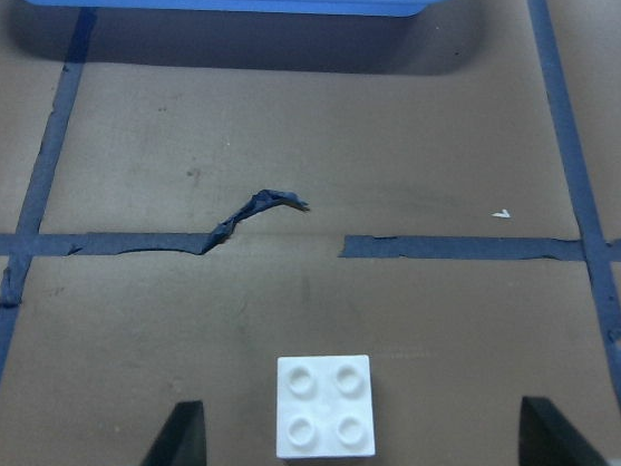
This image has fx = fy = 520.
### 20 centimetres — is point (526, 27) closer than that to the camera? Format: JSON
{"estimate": false}

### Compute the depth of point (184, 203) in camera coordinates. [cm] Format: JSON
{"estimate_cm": 22.8}

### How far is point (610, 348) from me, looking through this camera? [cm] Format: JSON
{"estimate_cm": 19.8}

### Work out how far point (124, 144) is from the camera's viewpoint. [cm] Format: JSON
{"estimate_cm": 24.2}

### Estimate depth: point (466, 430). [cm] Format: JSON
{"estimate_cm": 18.8}

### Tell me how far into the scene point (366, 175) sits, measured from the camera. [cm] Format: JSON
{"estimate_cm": 23.1}

